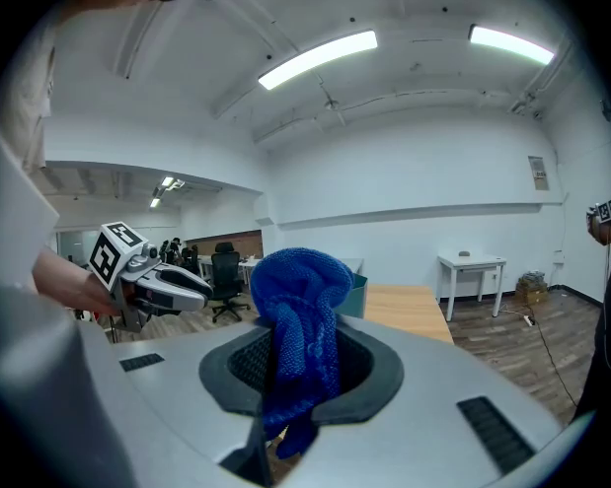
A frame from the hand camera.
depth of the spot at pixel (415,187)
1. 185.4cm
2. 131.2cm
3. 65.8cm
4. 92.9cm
1
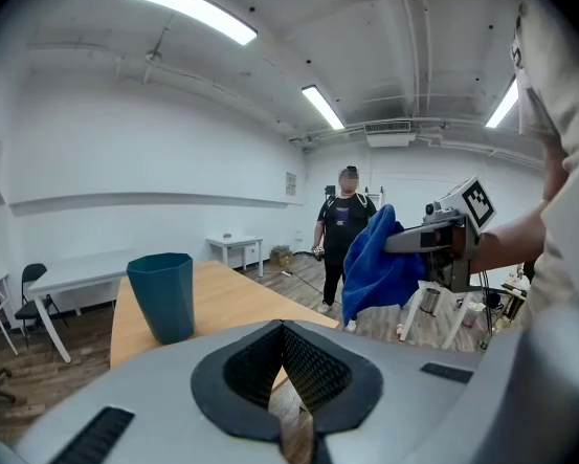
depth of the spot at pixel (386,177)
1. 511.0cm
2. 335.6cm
2
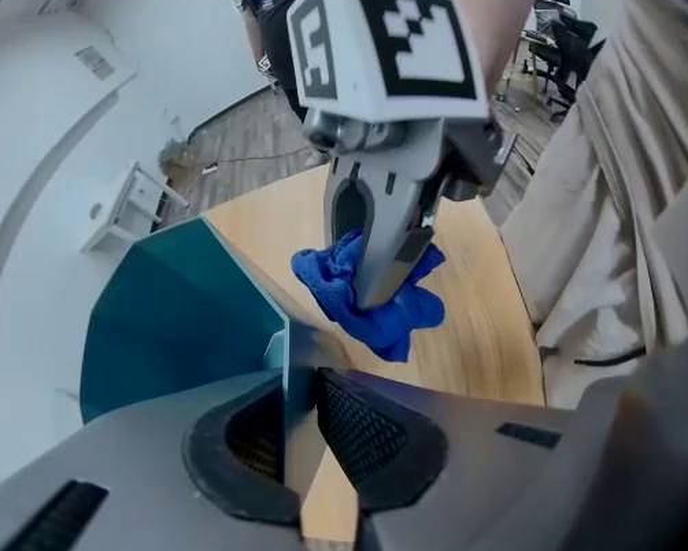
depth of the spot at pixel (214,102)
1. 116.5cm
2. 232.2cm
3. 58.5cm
2
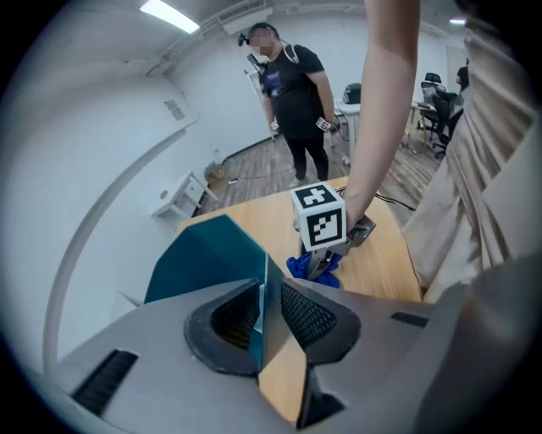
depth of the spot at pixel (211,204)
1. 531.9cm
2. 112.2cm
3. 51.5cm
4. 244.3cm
4
